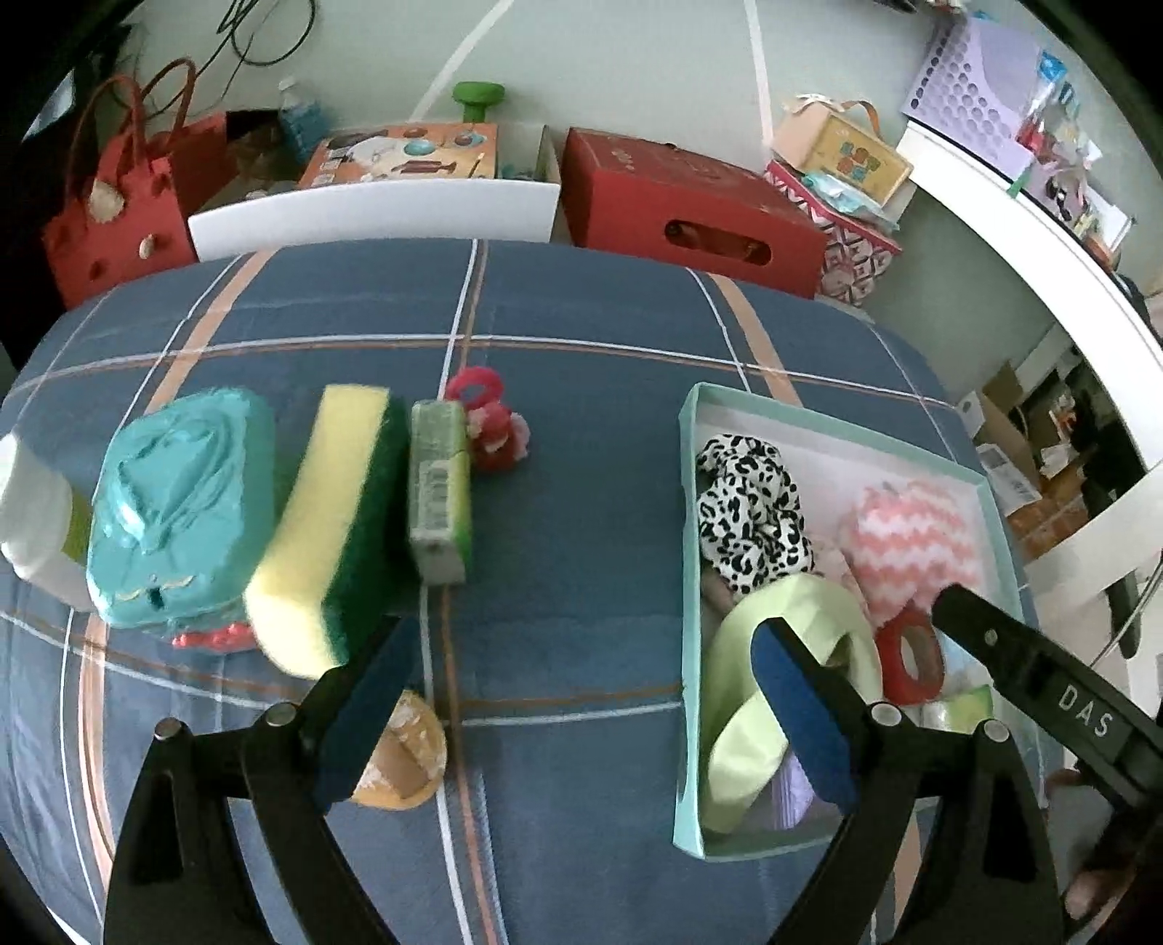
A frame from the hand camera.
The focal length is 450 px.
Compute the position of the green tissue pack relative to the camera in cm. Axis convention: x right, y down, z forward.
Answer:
(-5.0, -0.2, 15.6)
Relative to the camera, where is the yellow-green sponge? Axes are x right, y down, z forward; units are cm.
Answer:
(-7.2, 0.7, 11.5)
